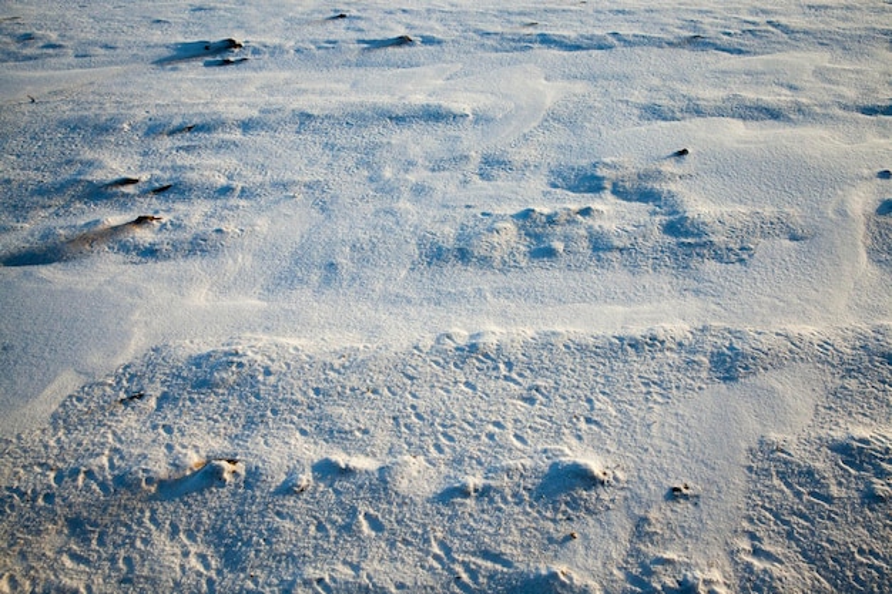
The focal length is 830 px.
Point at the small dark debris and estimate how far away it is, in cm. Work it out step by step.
Location: (388, 43)
Edge pixels: (361, 43), (413, 40)
Span in the image = √((413 - 361)² + (43 - 40)²) = 52 px
True span ≈ 25.0 cm
Distance = focal length × true span / span in the image = 830 × 25.0 / 52 = 399.0 cm
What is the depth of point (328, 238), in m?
2.92
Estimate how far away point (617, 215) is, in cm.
292.6
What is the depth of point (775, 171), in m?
3.07
